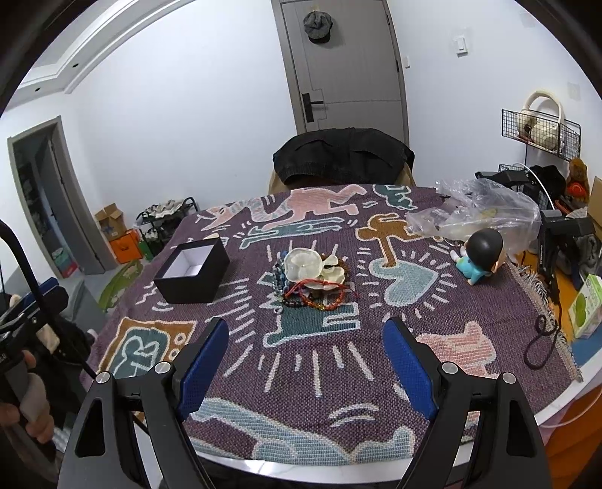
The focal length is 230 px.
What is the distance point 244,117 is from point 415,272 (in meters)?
1.755

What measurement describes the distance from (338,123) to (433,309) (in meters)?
1.682

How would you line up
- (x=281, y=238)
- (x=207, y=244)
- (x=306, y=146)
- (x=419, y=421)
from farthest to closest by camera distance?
1. (x=306, y=146)
2. (x=281, y=238)
3. (x=207, y=244)
4. (x=419, y=421)

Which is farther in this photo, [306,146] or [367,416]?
[306,146]

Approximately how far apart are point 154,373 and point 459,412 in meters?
0.105

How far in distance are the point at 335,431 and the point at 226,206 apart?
63.0cm

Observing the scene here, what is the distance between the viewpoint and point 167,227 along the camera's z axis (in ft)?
6.109

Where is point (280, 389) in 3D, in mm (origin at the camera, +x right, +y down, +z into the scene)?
(-27, 146, 229)

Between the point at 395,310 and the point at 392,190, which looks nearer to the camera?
the point at 395,310

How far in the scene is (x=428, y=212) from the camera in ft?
1.409

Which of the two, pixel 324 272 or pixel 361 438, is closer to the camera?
pixel 361 438

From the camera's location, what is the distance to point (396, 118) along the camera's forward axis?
1.488 metres

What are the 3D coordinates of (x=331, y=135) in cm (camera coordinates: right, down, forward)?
(9.9, -45.1, 76.3)

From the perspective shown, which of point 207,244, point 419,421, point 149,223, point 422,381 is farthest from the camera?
point 149,223

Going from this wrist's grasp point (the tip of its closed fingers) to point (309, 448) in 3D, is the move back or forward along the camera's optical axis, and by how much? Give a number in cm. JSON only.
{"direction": "forward", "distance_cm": 4.0}

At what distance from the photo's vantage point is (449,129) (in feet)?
3.141

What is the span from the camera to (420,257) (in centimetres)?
36.9

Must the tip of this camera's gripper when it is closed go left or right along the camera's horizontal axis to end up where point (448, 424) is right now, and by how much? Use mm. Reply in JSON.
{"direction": "right", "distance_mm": 41}

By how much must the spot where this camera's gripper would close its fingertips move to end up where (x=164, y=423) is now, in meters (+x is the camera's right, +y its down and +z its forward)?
(-0.041, 0.011, -0.084)

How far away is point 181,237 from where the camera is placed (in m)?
0.590

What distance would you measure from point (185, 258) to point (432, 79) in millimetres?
1553

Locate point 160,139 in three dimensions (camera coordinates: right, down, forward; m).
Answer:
(-1.286, -1.064, 1.564)

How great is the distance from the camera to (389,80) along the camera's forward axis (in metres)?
1.299

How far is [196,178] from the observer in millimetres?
1806

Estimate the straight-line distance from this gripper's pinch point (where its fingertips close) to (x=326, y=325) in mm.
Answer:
175

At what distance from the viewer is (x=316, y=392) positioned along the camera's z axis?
0.221 meters

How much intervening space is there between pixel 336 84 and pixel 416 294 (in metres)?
1.707
